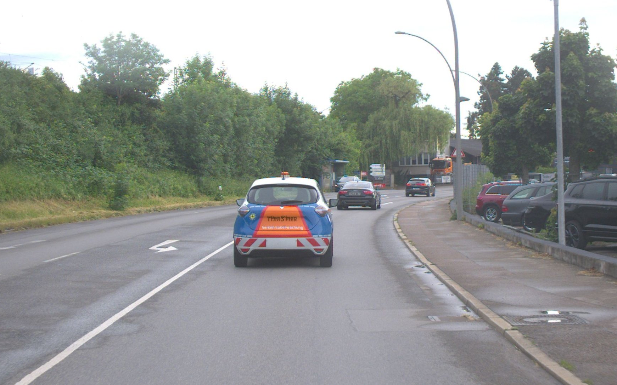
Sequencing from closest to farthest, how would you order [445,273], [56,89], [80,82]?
[445,273], [56,89], [80,82]

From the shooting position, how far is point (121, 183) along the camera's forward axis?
52.9 metres

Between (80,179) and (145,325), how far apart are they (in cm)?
3566

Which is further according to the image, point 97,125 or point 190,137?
point 190,137

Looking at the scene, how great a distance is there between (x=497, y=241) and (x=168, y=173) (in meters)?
39.4

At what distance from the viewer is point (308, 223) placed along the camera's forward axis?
2004cm

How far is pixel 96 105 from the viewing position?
2232 inches

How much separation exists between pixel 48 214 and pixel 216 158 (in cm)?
3348

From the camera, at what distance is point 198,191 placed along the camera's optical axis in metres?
66.6

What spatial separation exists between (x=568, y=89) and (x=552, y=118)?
743mm

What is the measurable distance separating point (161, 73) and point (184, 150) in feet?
21.1

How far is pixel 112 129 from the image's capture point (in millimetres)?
57739

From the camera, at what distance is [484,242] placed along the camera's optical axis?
2616 centimetres

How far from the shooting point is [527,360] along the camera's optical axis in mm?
10246

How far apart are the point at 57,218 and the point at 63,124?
13870 mm

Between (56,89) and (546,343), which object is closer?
(546,343)

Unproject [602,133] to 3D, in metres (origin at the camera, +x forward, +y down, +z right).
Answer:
(27.83, -1.34, 6.72)

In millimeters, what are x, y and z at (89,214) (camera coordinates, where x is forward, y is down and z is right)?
(41324, 739, -7466)

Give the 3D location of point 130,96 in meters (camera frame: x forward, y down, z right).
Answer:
(65.10, -5.16, -9.53)

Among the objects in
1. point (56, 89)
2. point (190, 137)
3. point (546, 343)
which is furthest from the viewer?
point (190, 137)

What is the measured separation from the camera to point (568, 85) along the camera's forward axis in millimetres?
27993

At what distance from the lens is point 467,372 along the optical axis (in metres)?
9.44
